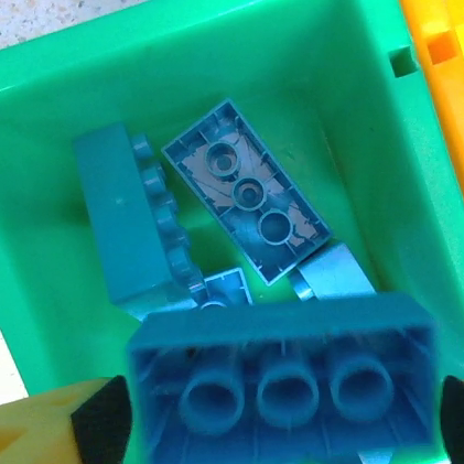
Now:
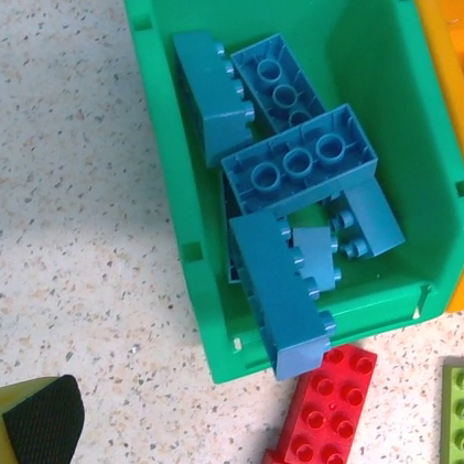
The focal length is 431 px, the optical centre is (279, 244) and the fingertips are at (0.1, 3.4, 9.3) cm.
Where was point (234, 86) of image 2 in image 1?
[157, 217]
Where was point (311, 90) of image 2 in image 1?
[286, 179]
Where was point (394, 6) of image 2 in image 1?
[386, 85]
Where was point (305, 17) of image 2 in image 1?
[263, 69]
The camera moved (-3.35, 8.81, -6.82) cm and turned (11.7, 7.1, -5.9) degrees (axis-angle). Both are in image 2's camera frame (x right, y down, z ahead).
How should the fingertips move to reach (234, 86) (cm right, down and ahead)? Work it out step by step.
Match in image 1: (157, 217)
Lens distortion: small
With the camera's turn undone = (157, 217) rotated by (-11.7, -7.1, 5.9) degrees = (95, 290)
Shift in y = 290 - 86 = 204 px
Pixels from centre = 290 - 244 = 46 px
Depth = (focal length × move down - pixels from centre × move ahead) / shift = (431 × 8.81 - 46 × (-6.82)) / 204 = (3797.11 - (-313.72)) / 204 = 4110.83 / 204 = 20.2 cm
Right of the camera = (x - centre x) × depth / focal length = (234 - 279) × 20.2 / 431 = -2.1 cm
Down from the camera = (y - centre y) × depth / focal length = (86 - 244) × 20.2 / 431 = -7.4 cm
Offset = (right, down, depth) - fingertips = (-2.1, -7.4, 20.2) - (0.1, 3.4, 9.3) = (-2.2, -10.8, 10.9) cm
Is that point where the fingertips would close? no
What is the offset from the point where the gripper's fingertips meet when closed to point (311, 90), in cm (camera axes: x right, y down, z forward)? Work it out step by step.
Match in image 1: (286, 179)
Lens distortion: small
With the camera's turn undone = (286, 179) rotated by (-11.7, -7.1, 5.9) degrees = (235, 266)
Shift in y = 266 - 90 = 176 px
Pixels from centre = 266 - 244 = 22 px
Depth = (focal length × move down - pixels from centre × move ahead) / shift = (431 × 8.81 - 22 × (-6.82)) / 176 = (3797.11 - (-150.04)) / 176 = 3947.15 / 176 = 22.4 cm
Right of the camera = (x - centre x) × depth / focal length = (311 - 279) × 22.4 / 431 = 1.7 cm
Down from the camera = (y - centre y) × depth / focal length = (90 - 244) × 22.4 / 431 = -8.0 cm
Offset = (right, down, depth) - fingertips = (1.7, -8.0, 22.4) - (0.1, 3.4, 9.3) = (1.6, -11.4, 13.1) cm
Is that point where the fingertips would close? no
